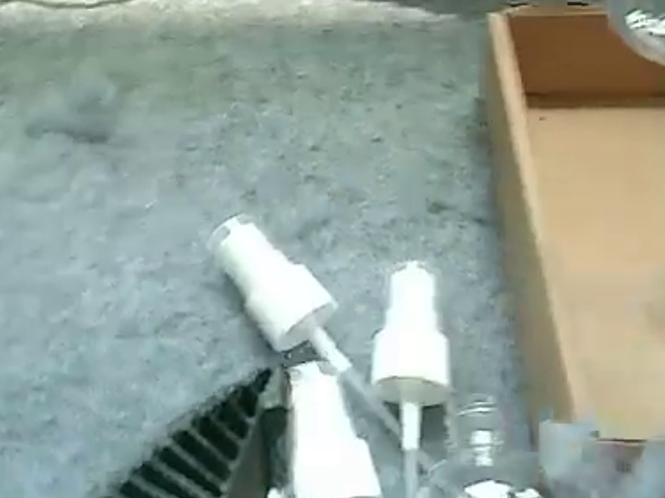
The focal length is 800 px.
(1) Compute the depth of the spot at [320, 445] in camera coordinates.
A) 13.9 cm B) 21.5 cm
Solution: B
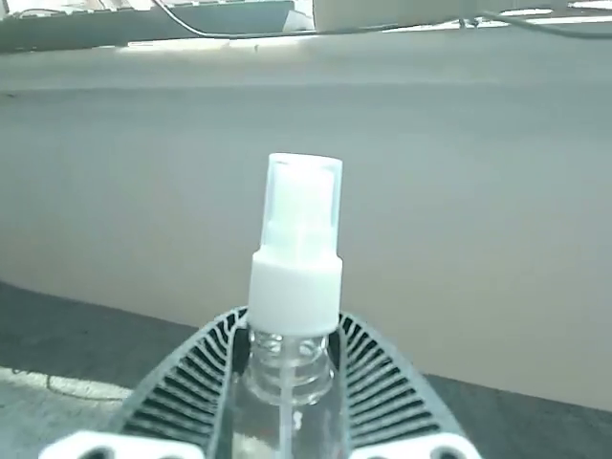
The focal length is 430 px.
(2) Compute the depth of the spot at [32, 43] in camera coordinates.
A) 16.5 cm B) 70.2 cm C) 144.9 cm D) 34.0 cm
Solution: D
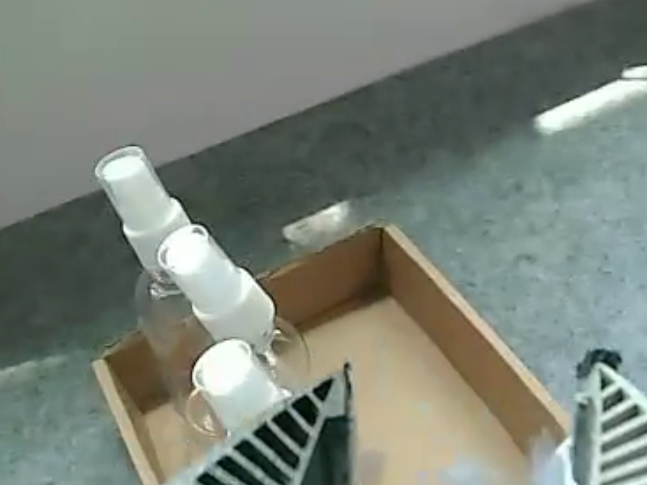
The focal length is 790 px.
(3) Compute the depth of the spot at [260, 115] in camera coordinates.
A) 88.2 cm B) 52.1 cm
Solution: B
